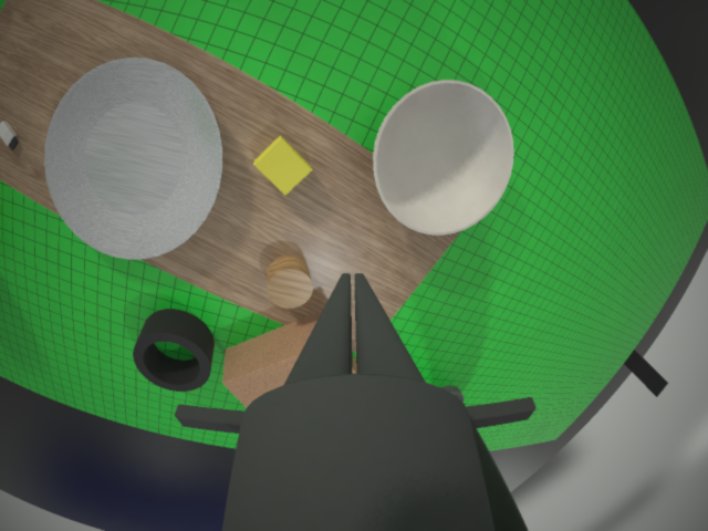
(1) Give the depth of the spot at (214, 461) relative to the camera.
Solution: 170.1 cm.
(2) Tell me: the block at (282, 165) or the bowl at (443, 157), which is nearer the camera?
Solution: The block.
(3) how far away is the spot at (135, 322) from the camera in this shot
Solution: 37.0 cm.
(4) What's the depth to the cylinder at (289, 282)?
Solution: 35.7 cm.
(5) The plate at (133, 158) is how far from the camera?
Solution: 27.9 cm.
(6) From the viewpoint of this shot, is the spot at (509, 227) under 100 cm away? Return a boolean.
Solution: True
